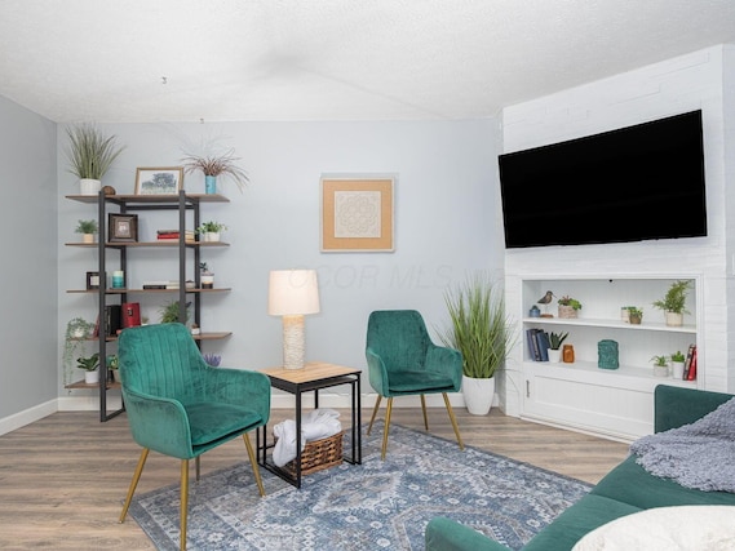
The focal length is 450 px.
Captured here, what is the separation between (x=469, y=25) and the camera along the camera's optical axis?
8.37 feet

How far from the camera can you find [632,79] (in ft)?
10.4

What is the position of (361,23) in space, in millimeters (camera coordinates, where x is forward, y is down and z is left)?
(2523, -1419, 36)

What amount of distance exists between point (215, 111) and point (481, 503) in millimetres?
3554

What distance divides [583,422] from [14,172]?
190 inches

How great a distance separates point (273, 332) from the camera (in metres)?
4.08

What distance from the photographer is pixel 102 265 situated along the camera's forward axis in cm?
366

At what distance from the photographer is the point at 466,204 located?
405 centimetres

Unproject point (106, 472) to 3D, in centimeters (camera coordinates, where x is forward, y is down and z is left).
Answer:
(268, 118, 156)

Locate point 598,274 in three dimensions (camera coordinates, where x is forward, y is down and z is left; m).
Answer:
(3.33, -0.01, -1.72)

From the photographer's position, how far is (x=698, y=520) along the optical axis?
0.66 m

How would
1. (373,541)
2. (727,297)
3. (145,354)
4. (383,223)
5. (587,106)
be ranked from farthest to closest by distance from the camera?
(383,223) → (587,106) → (727,297) → (145,354) → (373,541)

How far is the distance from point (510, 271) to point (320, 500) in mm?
2387

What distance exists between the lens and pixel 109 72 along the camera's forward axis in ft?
10.2

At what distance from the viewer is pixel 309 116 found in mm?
3990

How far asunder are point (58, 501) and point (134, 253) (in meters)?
2.26

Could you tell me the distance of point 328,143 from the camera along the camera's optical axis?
4.08 m

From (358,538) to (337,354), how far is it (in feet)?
7.17

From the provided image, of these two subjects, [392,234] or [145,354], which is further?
[392,234]

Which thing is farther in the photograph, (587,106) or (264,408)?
(587,106)

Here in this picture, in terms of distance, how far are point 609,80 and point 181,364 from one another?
11.4 ft

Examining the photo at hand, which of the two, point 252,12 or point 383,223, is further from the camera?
point 383,223

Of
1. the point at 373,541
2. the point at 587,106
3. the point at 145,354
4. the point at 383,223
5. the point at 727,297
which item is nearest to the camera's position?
the point at 373,541
